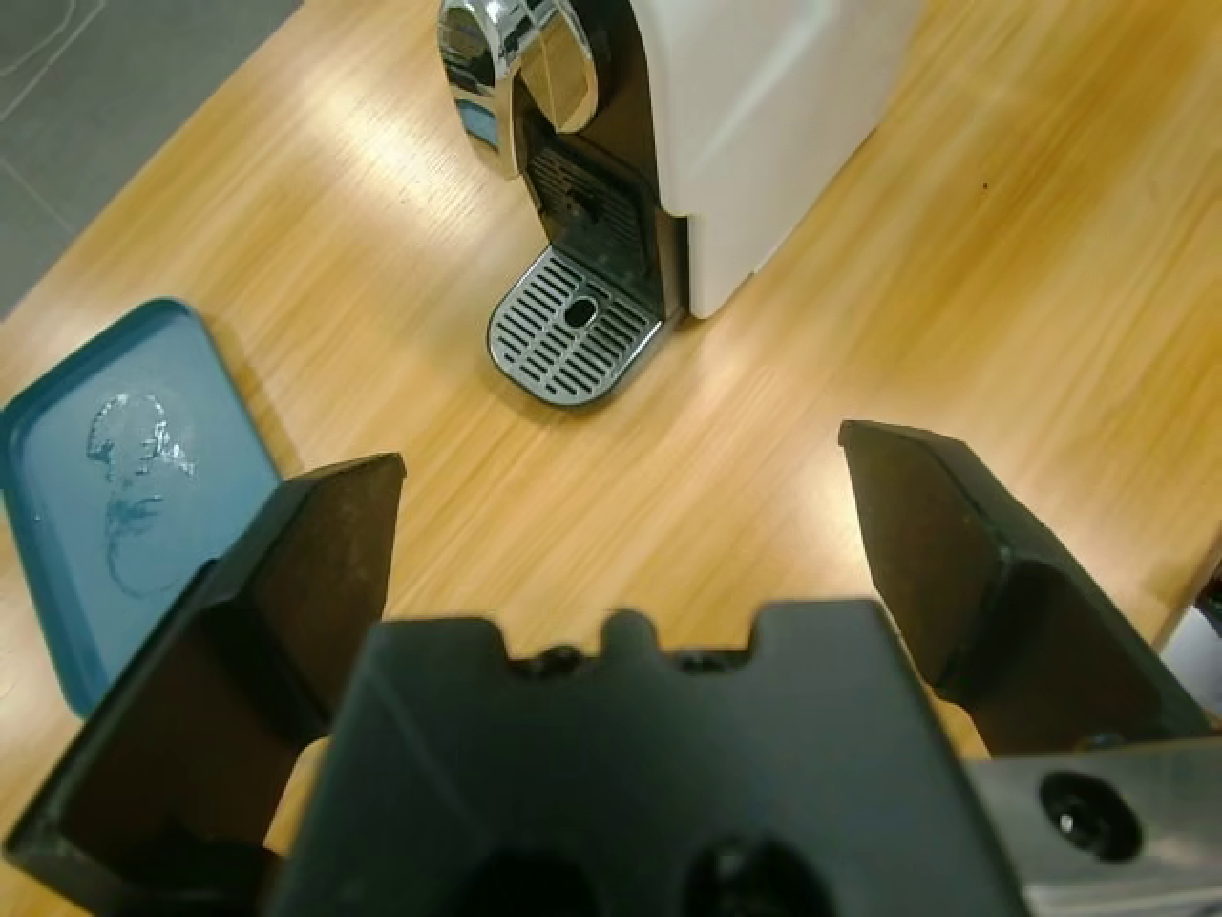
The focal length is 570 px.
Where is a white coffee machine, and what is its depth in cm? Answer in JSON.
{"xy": [673, 132], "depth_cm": 18.1}
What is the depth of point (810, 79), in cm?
22.5
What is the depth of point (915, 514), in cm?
9.3
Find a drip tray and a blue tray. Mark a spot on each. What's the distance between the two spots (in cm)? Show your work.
Drip tray: at (566, 335), depth ≈ 31.1 cm
Blue tray: at (138, 469), depth ≈ 35.3 cm
Gap in the image plane ≈ 28.3 cm
Depth gap = 35.3 - 31.1 = 4.2 cm
Straight-line distance = sqrt(gap in the image plane^2 + depth gap^2) = sqrt(28.3^2 + 4.2^2) = 28.6 cm
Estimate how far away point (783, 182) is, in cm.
27.7
